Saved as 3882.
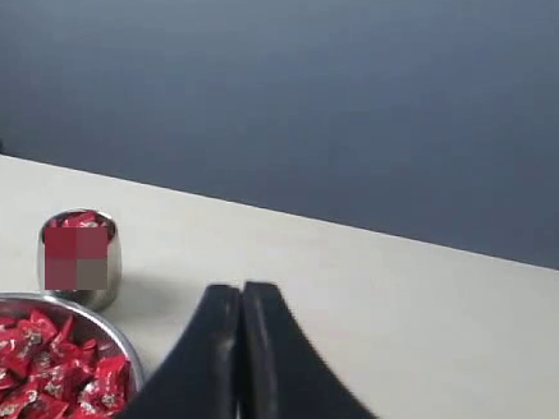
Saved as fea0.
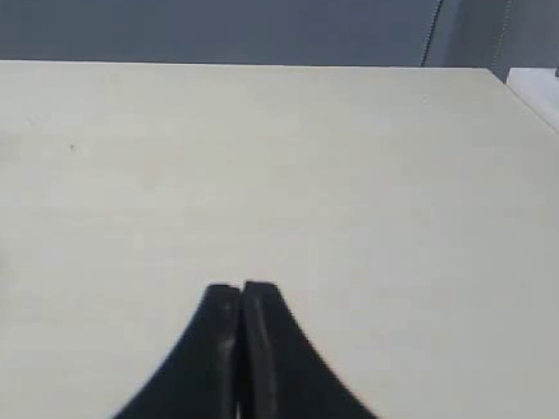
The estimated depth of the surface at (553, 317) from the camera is forty centimetres.
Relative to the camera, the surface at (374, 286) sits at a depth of forty-one centimetres.
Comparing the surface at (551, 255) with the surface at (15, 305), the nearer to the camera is the surface at (15, 305).
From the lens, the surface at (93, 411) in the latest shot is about thirty-two centimetres away.
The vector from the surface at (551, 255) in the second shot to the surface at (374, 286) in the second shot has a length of fourteen centimetres.
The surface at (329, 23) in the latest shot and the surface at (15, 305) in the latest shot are sixty-nine centimetres apart.
